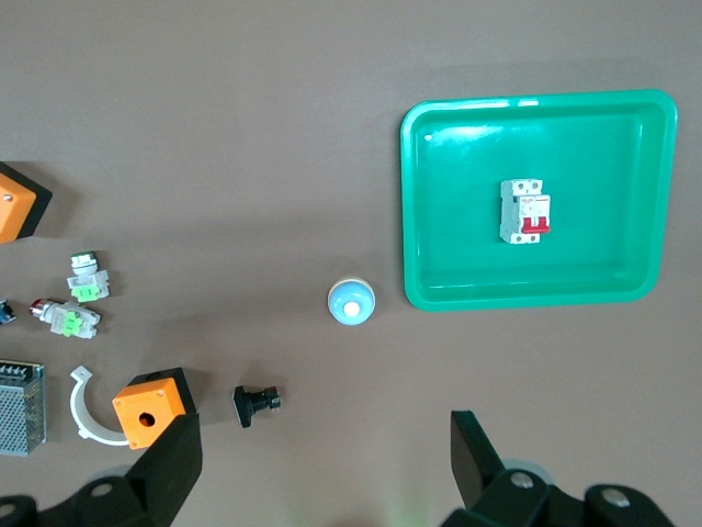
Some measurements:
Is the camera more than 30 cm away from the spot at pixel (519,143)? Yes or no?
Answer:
yes
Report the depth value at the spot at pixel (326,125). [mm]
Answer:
531 mm
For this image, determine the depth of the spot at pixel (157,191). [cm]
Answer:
55.1 cm
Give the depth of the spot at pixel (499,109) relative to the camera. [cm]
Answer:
50.2 cm
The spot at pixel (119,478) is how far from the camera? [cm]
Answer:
10.8 cm
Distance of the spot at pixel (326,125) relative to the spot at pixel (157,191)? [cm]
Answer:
23.6 cm
